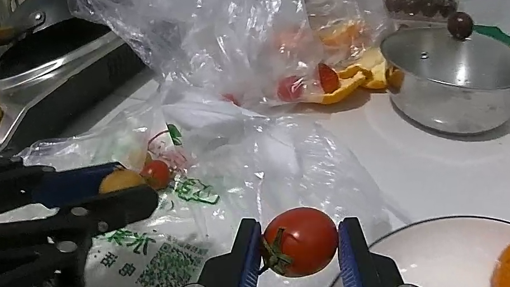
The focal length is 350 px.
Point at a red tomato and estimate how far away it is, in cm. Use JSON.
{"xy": [300, 243], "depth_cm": 10.9}
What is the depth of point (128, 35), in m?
0.414
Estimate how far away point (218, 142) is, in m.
0.277
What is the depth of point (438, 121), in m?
0.311
